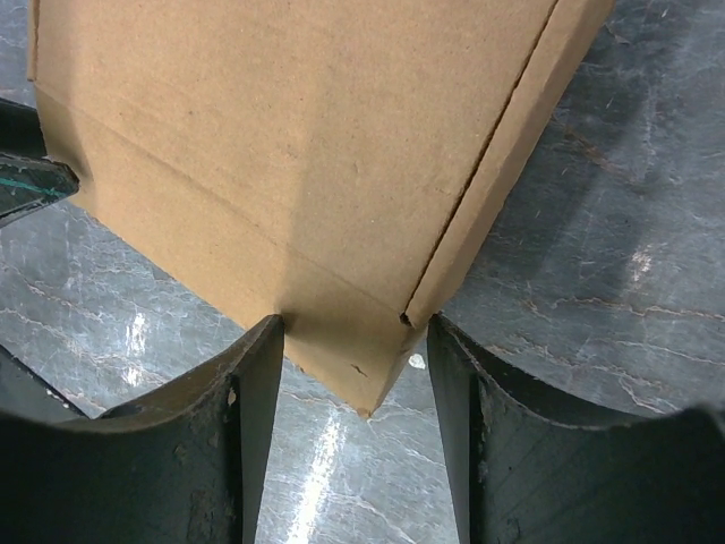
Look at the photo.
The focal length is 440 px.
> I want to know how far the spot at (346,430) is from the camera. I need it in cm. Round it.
20 centimeters
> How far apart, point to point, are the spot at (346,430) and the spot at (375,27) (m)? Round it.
0.16 meters
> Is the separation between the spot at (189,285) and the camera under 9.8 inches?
Yes
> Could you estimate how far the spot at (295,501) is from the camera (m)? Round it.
0.22 meters
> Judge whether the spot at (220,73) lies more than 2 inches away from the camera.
Yes
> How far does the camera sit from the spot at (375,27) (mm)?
114 millimeters
